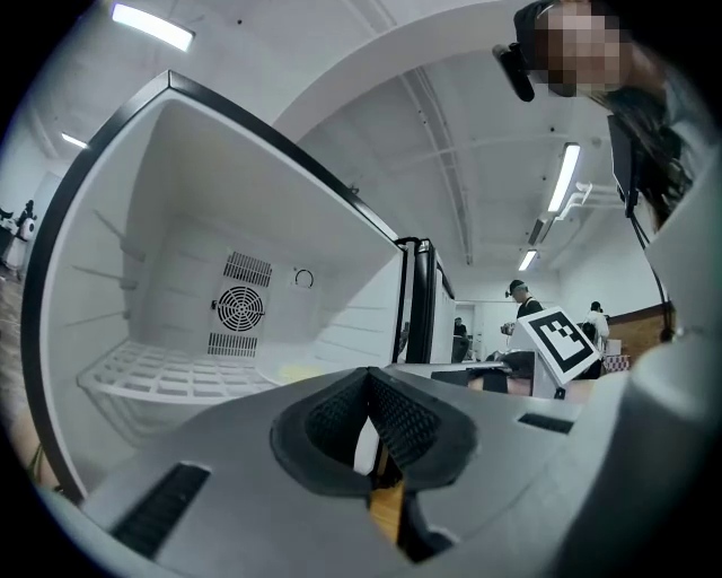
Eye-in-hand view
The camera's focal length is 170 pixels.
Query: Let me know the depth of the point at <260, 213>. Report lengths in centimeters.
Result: 20.8 centimeters
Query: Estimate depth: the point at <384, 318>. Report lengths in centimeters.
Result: 28.4 centimeters
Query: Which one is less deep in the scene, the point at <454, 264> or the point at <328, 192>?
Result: the point at <328, 192>
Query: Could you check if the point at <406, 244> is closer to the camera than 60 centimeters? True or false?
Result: true
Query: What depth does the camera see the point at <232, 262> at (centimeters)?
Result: 25.7 centimeters
